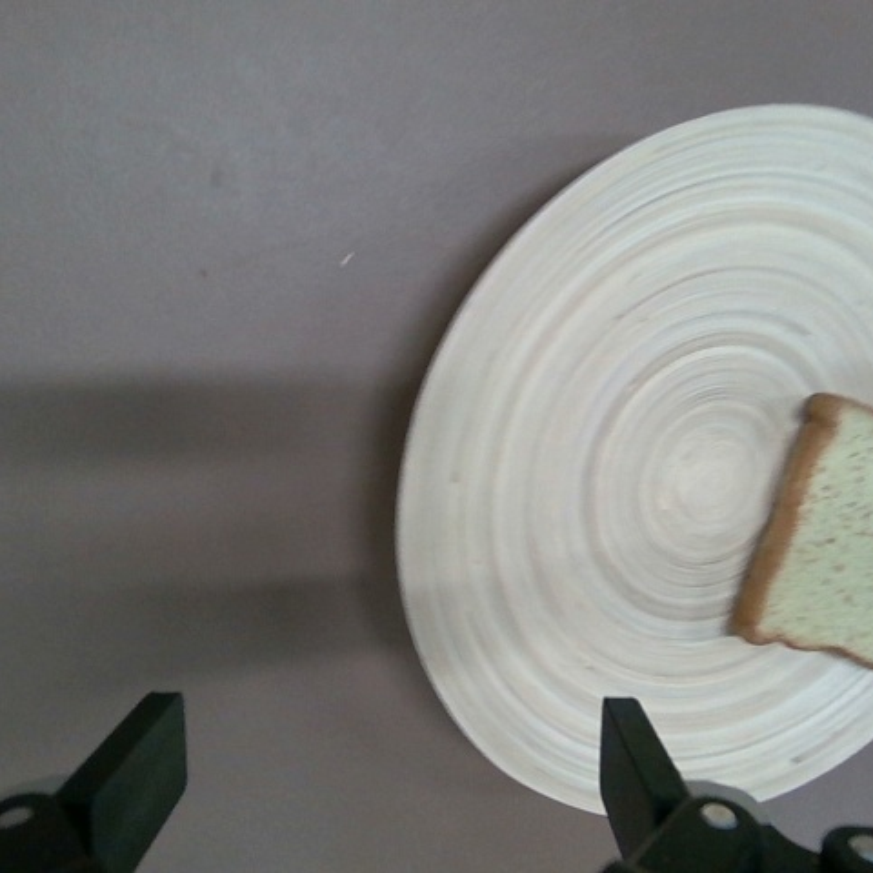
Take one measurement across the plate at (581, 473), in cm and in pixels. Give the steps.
Physical span ≈ 29.1 cm
Edge pixels: (562, 803), (843, 114)
Span in pixels = √((843 − 562)² + (803 − 114)²) = 744 px
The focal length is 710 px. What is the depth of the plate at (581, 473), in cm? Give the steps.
Distance from the camera = focal length × physical span / span in pixels = 710 × 29.1 / 744 = 27.8 cm
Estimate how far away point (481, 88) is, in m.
0.249
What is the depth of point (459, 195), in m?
0.255
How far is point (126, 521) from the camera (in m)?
0.246
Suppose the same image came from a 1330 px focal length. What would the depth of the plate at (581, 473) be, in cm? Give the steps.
Distance from the camera = focal length × physical span / span in pixels = 1330 × 29.1 / 744 = 52.0 cm
